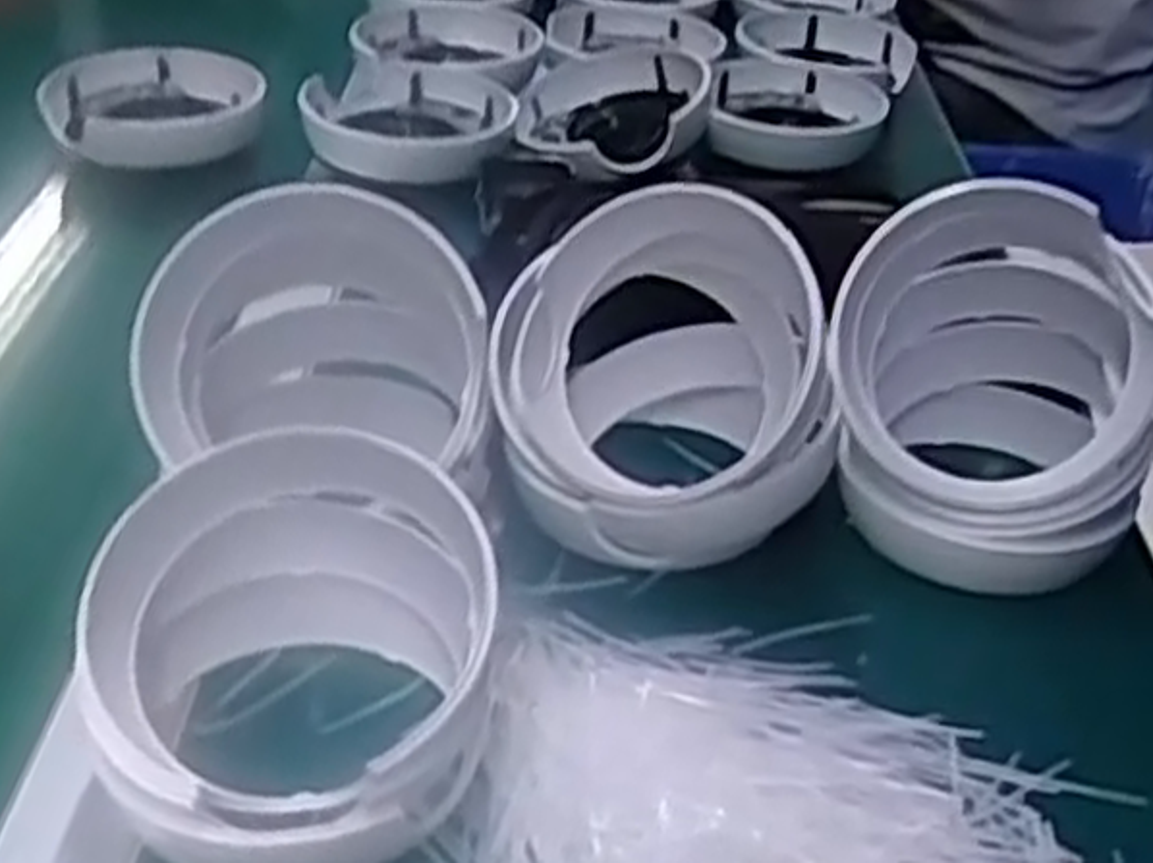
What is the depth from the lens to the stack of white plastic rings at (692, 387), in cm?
58.0
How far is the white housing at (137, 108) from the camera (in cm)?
86.8
